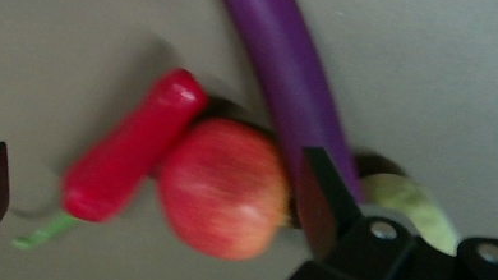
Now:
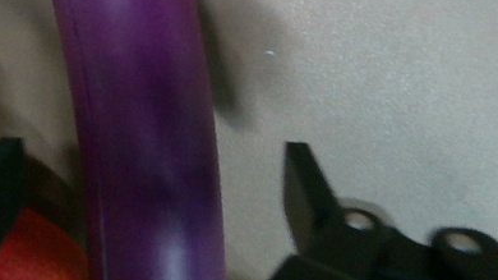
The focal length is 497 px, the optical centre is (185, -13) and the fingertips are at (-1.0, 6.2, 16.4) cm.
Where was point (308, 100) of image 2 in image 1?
[368, 34]
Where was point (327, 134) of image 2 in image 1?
[382, 51]
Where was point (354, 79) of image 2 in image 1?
[390, 17]
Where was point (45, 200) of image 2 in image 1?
[235, 120]
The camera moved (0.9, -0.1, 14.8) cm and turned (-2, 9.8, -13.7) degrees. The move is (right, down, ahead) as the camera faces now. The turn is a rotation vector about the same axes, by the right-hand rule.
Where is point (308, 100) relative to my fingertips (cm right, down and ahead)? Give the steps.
Match in image 1: (368, 34)
Lens distortion: small
Without the rotation = (368, 34) rotated by (2, -9.8, 13.7) degrees = (263, 45)
Disparity in y = 45 - 100 = -55 px
Pixels from centre = 45 - (-13) = 58 px
Depth = (focal length * move down - pixels from centre * move ahead) / disparity = (497 * (-0.1) - 58 * 14.8) / (-55) = (-49.7 - 858.4) / (-55) = -908.1 / (-55) = 16.5 cm
Right of the camera = (x - centre x) * depth / focal length = (308 - 185) * 16.5 / 497 = 4.1 cm
Down from the camera = (y - centre y) * depth / focal length = (100 - (-13)) * 16.5 / 497 = 3.8 cm
From the fingertips = (right, down, depth) - fingertips = (4.1, 3.8, 16.5) - (-1.0, 6.2, 16.4) = (5.1, -2.4, 0.1) cm
Between the fingers? no
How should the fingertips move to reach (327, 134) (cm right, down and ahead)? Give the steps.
Match in image 1: (382, 51)
Lens distortion: small
Without the rotation = (382, 51) rotated by (2, -9.8, 13.7) degrees = (272, 64)
Disparity in y = 64 - 134 = -70 px
Pixels from centre = 64 - (-13) = 77 px
Depth = (focal length * move down - pixels from centre * move ahead) / disparity = (497 * (-0.1) - 77 * 14.8) / (-70) = (-49.7 - 1139.6) / (-70) = -1189.3 / (-70) = 17.0 cm
Right of the camera = (x - centre x) * depth / focal length = (327 - 185) * 17.0 / 497 = 4.9 cm
Down from the camera = (y - centre y) * depth / focal length = (134 - (-13)) * 17.0 / 497 = 5.0 cm
From the fingertips = (right, down, depth) - fingertips = (4.9, 5.0, 17.0) - (-1.0, 6.2, 16.4) = (5.9, -1.2, 0.6) cm
Between the fingers? no
